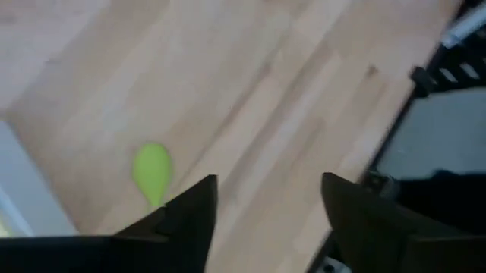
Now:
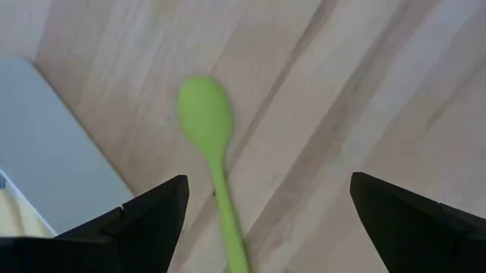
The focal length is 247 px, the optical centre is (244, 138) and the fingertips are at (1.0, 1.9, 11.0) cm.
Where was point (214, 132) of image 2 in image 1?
[158, 180]
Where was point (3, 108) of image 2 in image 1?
out of view
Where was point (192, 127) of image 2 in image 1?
[142, 177]
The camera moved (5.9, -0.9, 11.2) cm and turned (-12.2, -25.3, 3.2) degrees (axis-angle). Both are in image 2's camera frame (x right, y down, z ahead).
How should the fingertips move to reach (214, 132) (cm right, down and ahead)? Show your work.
Match in image 1: (158, 180)
Lens distortion: small
With the camera's turn undone = (158, 180) rotated by (12.2, 25.3, -3.2) degrees = (272, 127)
Shift in x = 272 - 214 = 58 px
Pixels from centre = 272 - 244 = 28 px
Depth = (focal length * move right - pixels from centre * move ahead) / shift = (247 * 5.9 - 28 * 11.2) / 58 = (1457.3 - 313.6) / 58 = 1143.7 / 58 = 19.7 cm
Right of the camera = (x - centre x) * depth / focal length = (214 - 244) * 19.7 / 247 = -2.4 cm
Down from the camera = (y - centre y) * depth / focal length = (132 - 138) * 19.7 / 247 = -0.5 cm
Offset = (right, down, depth) - fingertips = (-2.4, -0.5, 19.7) - (1.0, 1.9, 11.0) = (-3.4, -2.4, 8.7) cm
Is that point where the fingertips would close? no
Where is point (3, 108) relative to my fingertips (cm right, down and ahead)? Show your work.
Match in image 1: out of view, so can't triangulate
Depth by eye ~ 15.9 cm
Right of the camera ~ -15.8 cm
Down from the camera ~ -2.0 cm
Offset = (right, down, depth) - fingertips = (-15.8, -2.0, 15.9) - (1.0, 1.9, 11.0) = (-16.8, -3.9, 4.9) cm
Is that point where the fingertips would close? no
